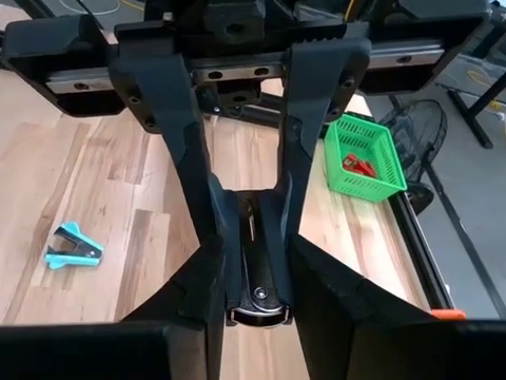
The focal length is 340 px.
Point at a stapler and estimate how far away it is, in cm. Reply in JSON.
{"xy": [84, 257], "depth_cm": 36.2}
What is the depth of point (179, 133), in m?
0.132
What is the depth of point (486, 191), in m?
2.271
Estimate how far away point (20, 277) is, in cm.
34.4
